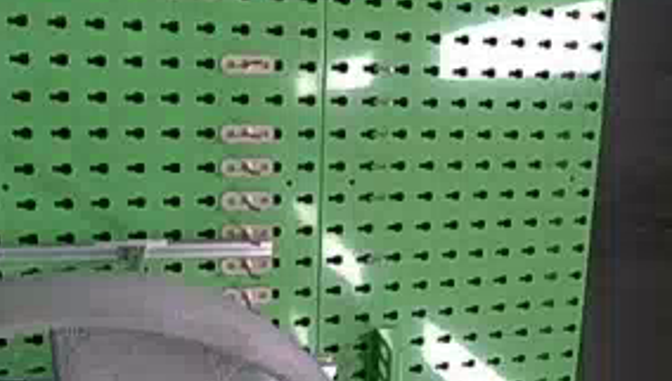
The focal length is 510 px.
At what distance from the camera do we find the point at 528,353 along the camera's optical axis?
0.963 meters

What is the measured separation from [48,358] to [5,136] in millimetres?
332

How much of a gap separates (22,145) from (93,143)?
0.307 ft

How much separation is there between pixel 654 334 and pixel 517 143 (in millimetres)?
596

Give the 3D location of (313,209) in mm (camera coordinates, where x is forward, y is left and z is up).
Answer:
(799, 37, -29)

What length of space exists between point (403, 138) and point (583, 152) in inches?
13.27

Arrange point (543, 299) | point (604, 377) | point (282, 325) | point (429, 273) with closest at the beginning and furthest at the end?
1. point (282, 325)
2. point (429, 273)
3. point (543, 299)
4. point (604, 377)

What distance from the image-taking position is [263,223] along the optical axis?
78.0 cm

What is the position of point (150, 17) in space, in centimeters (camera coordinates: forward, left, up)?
(68.2, 26.0, 24.1)

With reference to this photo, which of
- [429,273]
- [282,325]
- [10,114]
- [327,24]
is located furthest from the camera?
[429,273]

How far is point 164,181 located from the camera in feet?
2.382

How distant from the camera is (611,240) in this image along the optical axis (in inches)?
42.28

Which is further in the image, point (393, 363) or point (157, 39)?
point (393, 363)

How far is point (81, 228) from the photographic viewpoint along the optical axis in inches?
27.66

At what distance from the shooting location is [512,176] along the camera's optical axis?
893mm

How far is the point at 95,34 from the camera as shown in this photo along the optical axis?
0.664 meters

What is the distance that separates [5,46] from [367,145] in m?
0.534

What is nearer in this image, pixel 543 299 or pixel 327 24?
pixel 327 24

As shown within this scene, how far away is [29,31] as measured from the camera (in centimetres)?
64.0

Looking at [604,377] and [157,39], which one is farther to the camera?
[604,377]

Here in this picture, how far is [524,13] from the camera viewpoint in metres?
0.857

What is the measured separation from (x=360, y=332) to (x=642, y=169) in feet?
2.155

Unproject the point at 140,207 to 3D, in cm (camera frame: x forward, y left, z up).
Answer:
(73.7, 29.1, -2.5)
